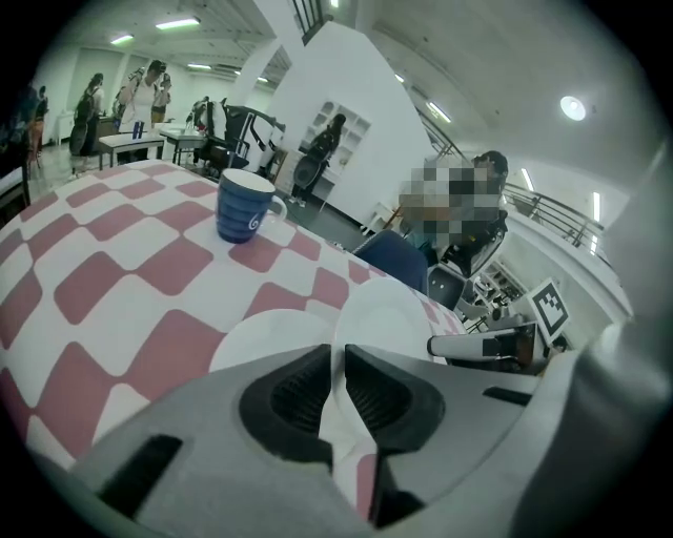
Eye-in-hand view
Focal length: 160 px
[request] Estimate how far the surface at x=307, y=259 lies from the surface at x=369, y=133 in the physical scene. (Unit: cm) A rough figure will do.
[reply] 333 cm
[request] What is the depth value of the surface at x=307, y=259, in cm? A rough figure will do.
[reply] 29 cm
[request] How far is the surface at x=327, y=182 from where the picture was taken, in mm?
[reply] 2891 mm
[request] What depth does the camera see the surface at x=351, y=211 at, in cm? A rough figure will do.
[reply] 332 cm
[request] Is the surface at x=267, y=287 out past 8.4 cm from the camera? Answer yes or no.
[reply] yes
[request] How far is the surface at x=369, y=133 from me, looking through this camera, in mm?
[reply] 2394 mm
